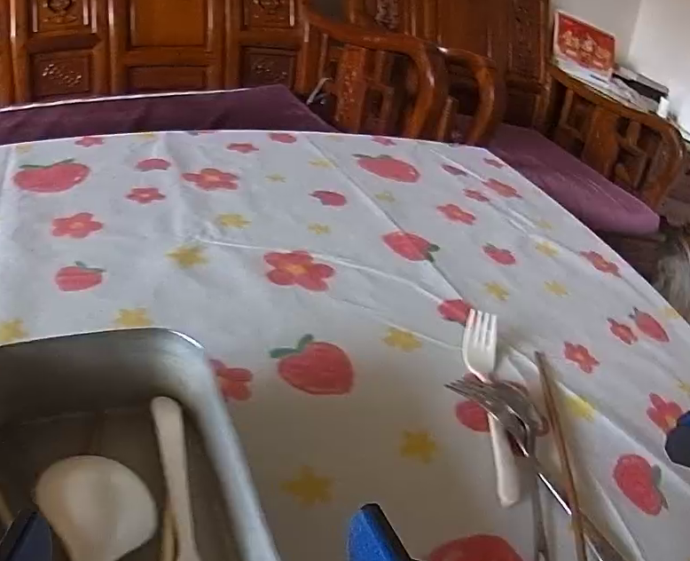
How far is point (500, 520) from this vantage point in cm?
26.8

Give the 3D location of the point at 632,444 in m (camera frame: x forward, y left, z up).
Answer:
(0.350, -0.219, -0.105)

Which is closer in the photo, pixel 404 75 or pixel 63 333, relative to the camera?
pixel 63 333

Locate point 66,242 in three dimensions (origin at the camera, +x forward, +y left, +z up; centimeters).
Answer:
(39.0, 21.6, 3.6)

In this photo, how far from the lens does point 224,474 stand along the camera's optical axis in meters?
0.221

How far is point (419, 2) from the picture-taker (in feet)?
4.478

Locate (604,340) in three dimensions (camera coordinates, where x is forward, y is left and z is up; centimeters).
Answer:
(45.4, -23.8, -4.2)

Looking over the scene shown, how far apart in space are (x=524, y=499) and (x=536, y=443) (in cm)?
4.9

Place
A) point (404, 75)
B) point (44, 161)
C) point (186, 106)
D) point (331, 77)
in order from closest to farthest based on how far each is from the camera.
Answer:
point (44, 161) → point (404, 75) → point (186, 106) → point (331, 77)

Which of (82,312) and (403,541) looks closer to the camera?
(403,541)

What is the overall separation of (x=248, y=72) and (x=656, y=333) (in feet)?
3.511

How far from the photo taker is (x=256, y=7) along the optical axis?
1.198 m

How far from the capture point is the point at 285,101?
1.188m

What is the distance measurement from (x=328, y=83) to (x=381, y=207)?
726 mm

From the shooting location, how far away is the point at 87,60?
107.1 cm

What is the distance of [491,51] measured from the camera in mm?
1500

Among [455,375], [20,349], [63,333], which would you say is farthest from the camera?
[455,375]

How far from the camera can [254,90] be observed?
1.239m

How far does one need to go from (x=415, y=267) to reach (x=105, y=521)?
338mm

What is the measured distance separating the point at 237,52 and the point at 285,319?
1044 millimetres

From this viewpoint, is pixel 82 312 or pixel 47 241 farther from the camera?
pixel 47 241

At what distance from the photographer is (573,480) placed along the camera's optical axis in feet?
0.999

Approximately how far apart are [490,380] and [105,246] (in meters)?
0.300
